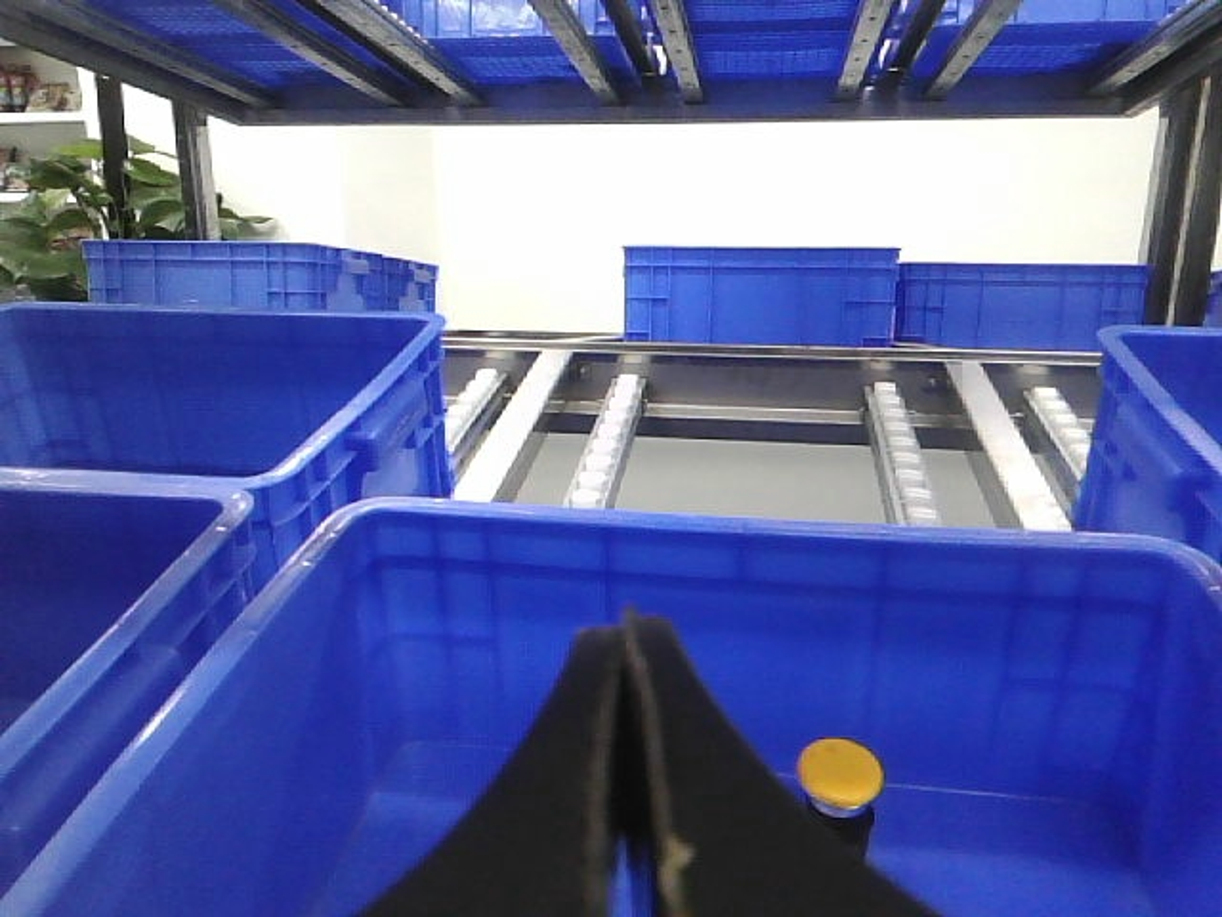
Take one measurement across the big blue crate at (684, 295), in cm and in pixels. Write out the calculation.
True size ≈ 42.3 cm
Opposite edges: (626, 295), (894, 297)
Apparent size = √((894 − 626)² + (297 − 295)²) = 268 px
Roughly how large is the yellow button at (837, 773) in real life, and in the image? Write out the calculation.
True size ≈ 3.8 cm
Opposite edges: (799, 773), (883, 773)
Apparent size = 883 − 799 = 84 px
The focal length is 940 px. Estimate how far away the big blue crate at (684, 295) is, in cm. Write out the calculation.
Distance = focal length × true size / apparent size = 940 × 42.3 / 268 = 148.4 cm
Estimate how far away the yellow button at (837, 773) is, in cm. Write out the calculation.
Distance = focal length × true size / apparent size = 940 × 3.8 / 84 = 42.5 cm
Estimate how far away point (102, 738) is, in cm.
38.3
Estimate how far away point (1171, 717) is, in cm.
44.3
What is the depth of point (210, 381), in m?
0.875
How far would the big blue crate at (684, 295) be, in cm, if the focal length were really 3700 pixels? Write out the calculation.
Distance = focal length × true size / apparent size = 3700 × 42.3 / 268 = 584.0 cm
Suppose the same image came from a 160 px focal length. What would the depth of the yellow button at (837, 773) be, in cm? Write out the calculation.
Distance = focal length × true size / apparent size = 160 × 3.8 / 84 = 7.2 cm
